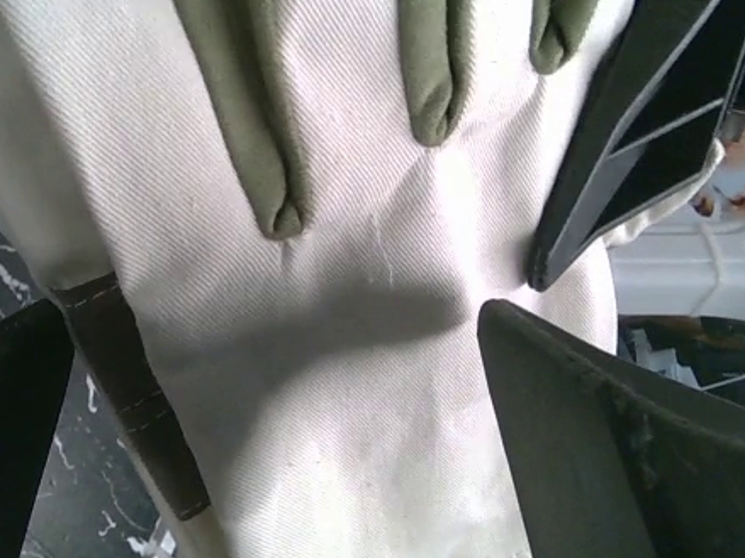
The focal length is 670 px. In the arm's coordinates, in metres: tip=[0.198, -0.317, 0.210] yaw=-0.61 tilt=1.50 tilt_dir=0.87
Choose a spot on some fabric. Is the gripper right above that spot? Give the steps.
Fabric: pixel (199, 61)
Spot straight below the gripper: (275, 313)
Error right in the picture ~ -0.056 m
Error up in the picture ~ 0.013 m
Picture right, in the arm's axes = (cos(yaw), sin(yaw)) = (cos(-0.61), sin(-0.61)) = (0.820, -0.573)
Picture up, in the arm's axes = (-sin(yaw), cos(yaw)) = (0.573, 0.820)
Move = error right * picture right + error up * picture up = -0.056 * (0.820, -0.573) + 0.013 * (0.573, 0.820) = (-0.038, 0.043) m
Goal = tip + move = (0.198, -0.317) + (-0.038, 0.043) = (0.160, -0.274) m
Distance to move = sqrt((-0.038)**2 + 0.043**2) = 0.057 m
Lined up (within 0.02 m)? 0.057 >= 0.02, so no
